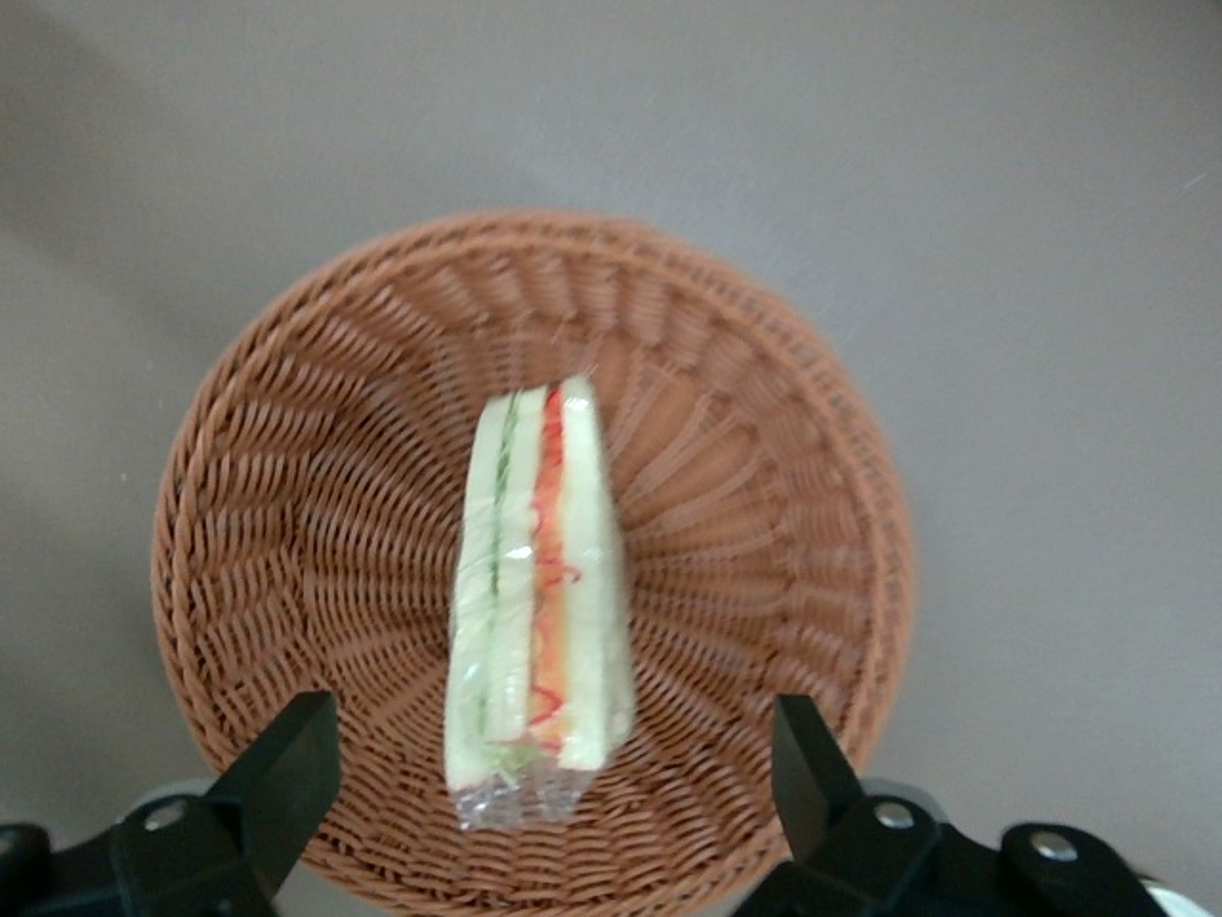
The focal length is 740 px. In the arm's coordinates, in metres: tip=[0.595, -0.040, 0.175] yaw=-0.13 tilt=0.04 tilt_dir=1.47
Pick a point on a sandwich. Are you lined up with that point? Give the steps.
Sandwich: pixel (539, 612)
Spot straight below the gripper: (576, 605)
Error right in the image ≈ -0.011 m
Error up in the image ≈ -0.001 m
Image right, in the arm's axes = (cos(yaw), sin(yaw)) = (cos(-0.13), sin(-0.13)) = (0.992, -0.130)
Image up, in the arm's axes = (-sin(yaw), cos(yaw)) = (0.130, 0.992)
Move = error right × image right + error up × image up = -0.011 × (0.992, -0.130) + (-0.001) × (0.130, 0.992) = (-0.011, 0.000) m
New position = tip + move = (0.595, -0.040) + (-0.011, 0.000) = (0.584, -0.040) m
Length of the move = √((-0.011)² + 0.000²) = 0.011 m
Lined up (within 0.02 m)? 0.011 < 0.02, so yes
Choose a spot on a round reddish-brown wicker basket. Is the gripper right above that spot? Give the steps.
Round reddish-brown wicker basket: pixel (251, 497)
Spot straight below the gripper: (576, 605)
Error right in the image ≈ -0.136 m
Error up in the image ≈ 0.024 m
Image right, in the arm's axes = (cos(yaw), sin(yaw)) = (cos(-0.13), sin(-0.13)) = (0.992, -0.130)
Image up, in the arm's axes = (-sin(yaw), cos(yaw)) = (0.130, 0.992)
Move = error right × image right + error up × image up = -0.136 × (0.992, -0.130) + 0.024 × (0.130, 0.992) = (-0.132, 0.041) m
New position = tip + move = (0.595, -0.040) + (-0.132, 0.041) = (0.463, 0.001) m
Length of the move = √((-0.132)² + 0.041²) = 0.138 m
Lined up (within 0.02 m)? 0.138 ≥ 0.02, so no
